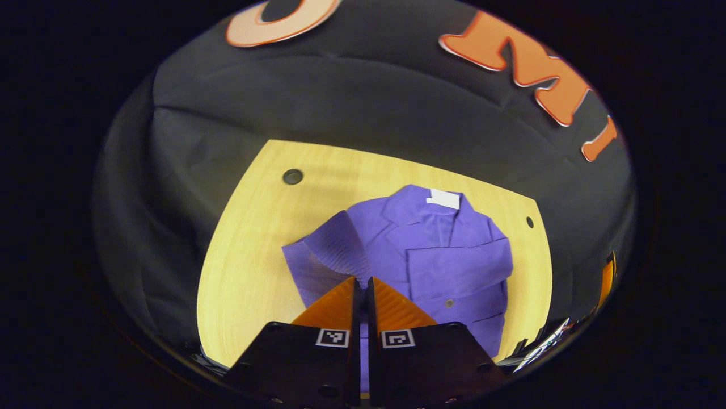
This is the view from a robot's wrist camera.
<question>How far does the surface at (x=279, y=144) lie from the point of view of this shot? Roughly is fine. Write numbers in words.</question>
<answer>Fifty centimetres.</answer>
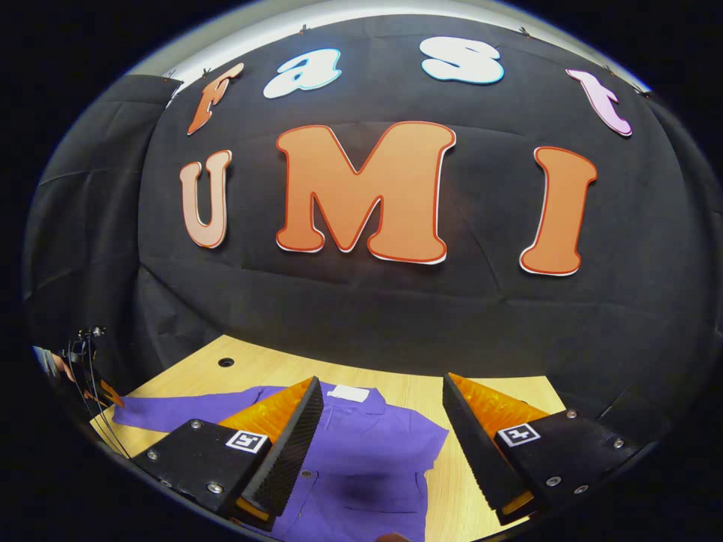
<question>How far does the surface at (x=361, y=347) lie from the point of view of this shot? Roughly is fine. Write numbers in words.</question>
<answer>Sixty-one centimetres.</answer>
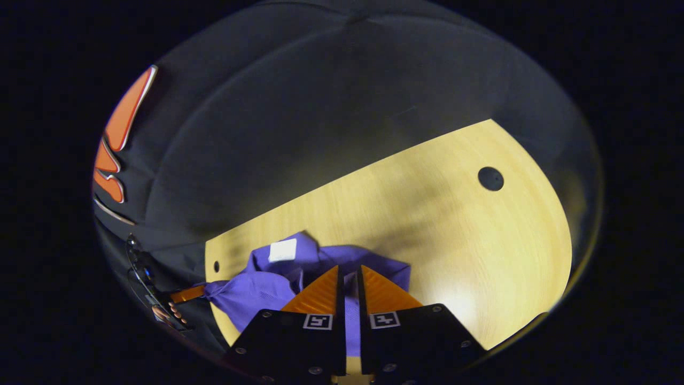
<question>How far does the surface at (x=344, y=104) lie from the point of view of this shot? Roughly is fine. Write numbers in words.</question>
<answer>Eighteen centimetres.</answer>
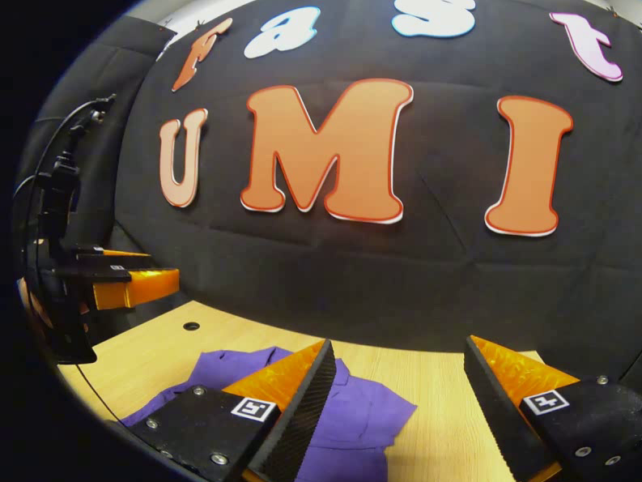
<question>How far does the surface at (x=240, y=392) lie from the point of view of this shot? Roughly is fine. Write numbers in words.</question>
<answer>Ten centimetres.</answer>
